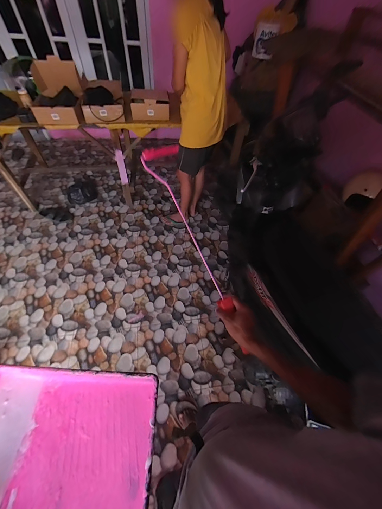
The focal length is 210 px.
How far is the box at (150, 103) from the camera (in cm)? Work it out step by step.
Edge pixels: (130, 105), (169, 105)
Actual size: about 28.7 cm
Size in pixels = 169 - 130 = 39 px
Depth = focal length * actual size / size in pixels = 210 * 28.7 / 39 = 154.5 cm
